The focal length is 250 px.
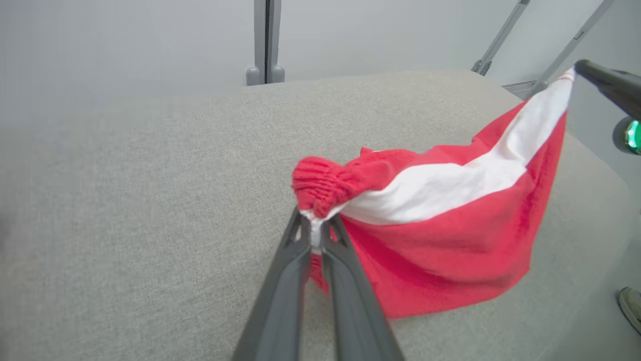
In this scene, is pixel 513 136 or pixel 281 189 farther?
pixel 281 189

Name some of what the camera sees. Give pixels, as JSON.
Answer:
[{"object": "garment", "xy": [451, 240]}, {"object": "gathered waistband", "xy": [321, 183]}, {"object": "shoe", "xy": [631, 305]}]

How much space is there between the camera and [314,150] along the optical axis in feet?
0.99

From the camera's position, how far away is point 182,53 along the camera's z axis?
559 mm

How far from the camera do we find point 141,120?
0.30 m

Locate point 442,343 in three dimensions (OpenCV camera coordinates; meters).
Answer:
(0.103, 0.129, 0.203)

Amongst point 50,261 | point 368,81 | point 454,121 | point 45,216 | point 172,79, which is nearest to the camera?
point 50,261

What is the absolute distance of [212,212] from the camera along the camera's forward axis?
228 mm

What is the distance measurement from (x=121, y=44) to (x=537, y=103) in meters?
0.70

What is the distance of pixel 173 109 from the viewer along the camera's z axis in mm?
327

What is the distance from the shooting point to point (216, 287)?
0.19 meters

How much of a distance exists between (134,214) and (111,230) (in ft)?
0.07

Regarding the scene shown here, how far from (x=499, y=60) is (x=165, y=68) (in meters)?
1.41

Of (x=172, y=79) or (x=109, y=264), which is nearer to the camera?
(x=109, y=264)

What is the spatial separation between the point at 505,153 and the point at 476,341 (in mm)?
163

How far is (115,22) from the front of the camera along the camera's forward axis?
45.9 cm

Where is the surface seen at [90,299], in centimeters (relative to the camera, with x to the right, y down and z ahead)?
(-16.8, 8.0, 17.2)

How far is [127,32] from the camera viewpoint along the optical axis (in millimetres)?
480
